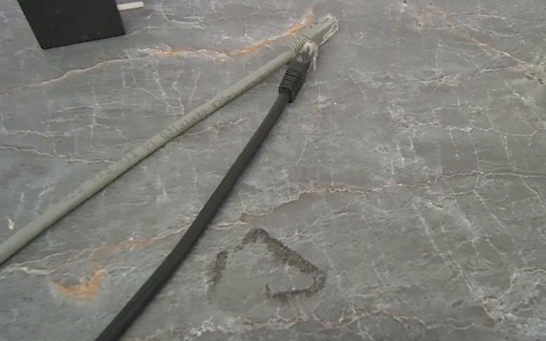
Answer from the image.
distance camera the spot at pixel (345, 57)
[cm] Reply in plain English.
From where the picture was taken, the spot at pixel (345, 57) is about 27.5 centimeters away.
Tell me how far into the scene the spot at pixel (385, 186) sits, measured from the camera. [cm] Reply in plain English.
The estimated depth of the spot at pixel (385, 186) from the camera is 20.9 centimeters.
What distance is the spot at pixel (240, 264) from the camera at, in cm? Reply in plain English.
The distance between the lens and the spot at pixel (240, 264) is 18.6 centimeters.
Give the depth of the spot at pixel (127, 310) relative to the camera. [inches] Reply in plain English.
Along the camera's viewing axis, the spot at pixel (127, 310) is 6.9 inches out.
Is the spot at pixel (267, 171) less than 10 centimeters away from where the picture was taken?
no
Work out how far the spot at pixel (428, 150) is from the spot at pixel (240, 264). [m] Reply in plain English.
The spot at pixel (428, 150) and the spot at pixel (240, 264) sit about 0.116 meters from each other.
